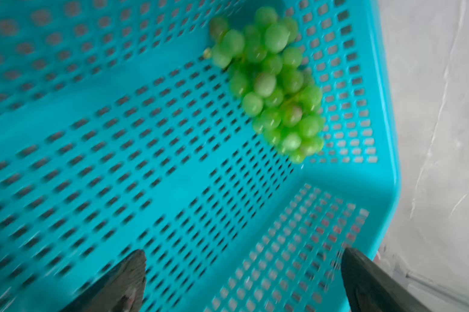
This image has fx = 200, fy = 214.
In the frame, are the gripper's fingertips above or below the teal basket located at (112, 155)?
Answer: below
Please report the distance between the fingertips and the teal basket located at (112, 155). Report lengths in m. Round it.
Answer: 0.12
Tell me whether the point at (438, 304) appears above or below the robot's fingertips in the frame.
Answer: below
